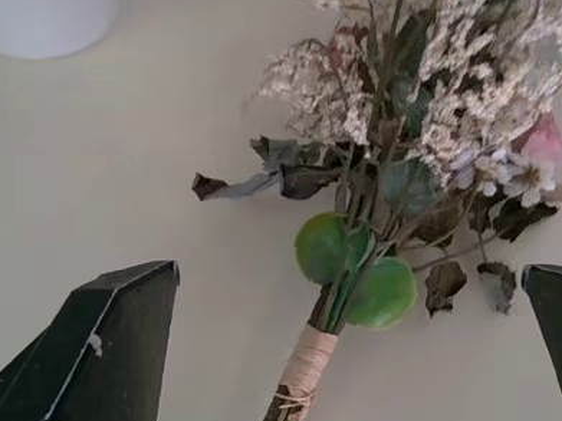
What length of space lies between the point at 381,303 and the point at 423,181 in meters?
0.043

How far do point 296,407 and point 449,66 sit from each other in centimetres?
12.1

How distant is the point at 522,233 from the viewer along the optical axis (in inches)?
9.39

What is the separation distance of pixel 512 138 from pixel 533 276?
0.102 metres

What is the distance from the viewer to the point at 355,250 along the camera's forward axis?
0.189 metres

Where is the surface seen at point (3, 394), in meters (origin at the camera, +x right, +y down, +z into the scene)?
(-0.030, 0.020, 0.061)

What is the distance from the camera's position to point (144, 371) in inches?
3.30

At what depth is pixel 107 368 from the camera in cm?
6.9

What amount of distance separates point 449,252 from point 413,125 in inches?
2.64

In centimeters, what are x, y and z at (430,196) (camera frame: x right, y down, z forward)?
(5.0, -0.5, 18.7)

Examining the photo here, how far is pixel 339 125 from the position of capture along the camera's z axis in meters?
0.192

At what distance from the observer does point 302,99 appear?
20.3cm

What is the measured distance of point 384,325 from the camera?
19.3 centimetres

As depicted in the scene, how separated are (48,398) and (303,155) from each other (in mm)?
153

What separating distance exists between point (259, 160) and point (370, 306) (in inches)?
3.41

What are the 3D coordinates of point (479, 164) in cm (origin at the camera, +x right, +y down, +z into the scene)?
(6.8, -1.6, 19.2)

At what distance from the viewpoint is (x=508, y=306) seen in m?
0.226

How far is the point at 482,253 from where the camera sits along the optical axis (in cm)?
22.7
